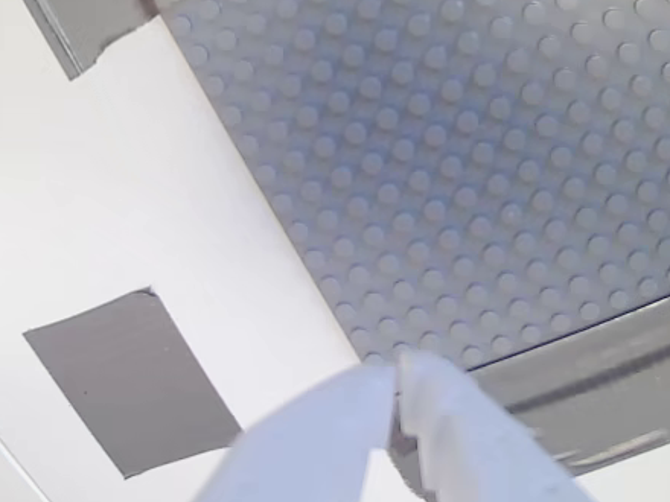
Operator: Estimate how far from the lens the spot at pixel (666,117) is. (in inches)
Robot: 6.9
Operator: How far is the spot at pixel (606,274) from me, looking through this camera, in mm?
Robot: 193
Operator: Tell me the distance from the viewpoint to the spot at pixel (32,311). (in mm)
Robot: 232
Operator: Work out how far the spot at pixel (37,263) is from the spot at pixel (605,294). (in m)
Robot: 0.154
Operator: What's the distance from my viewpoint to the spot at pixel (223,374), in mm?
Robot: 229
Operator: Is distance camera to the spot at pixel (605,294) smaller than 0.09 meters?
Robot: no
